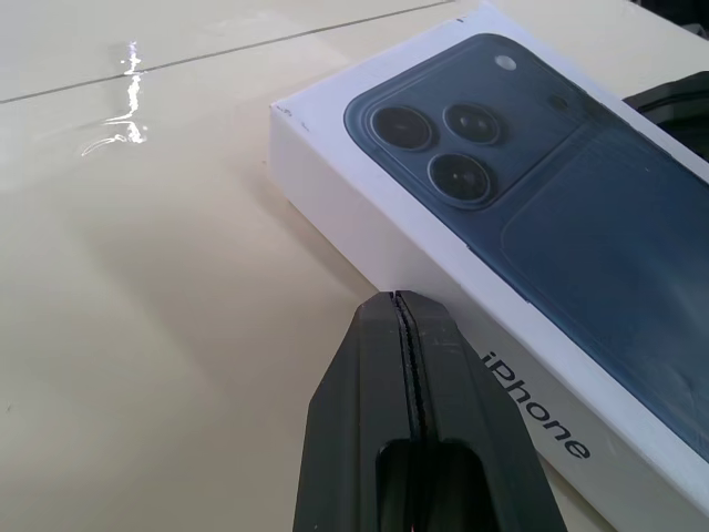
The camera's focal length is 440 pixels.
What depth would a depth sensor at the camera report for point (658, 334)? about 9.3 cm
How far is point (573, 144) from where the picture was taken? about 12.2 cm
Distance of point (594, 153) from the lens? about 12.2 cm
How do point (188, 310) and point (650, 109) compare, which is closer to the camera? point (188, 310)
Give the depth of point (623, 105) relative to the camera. about 13.8 cm
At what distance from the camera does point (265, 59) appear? about 20.6 cm
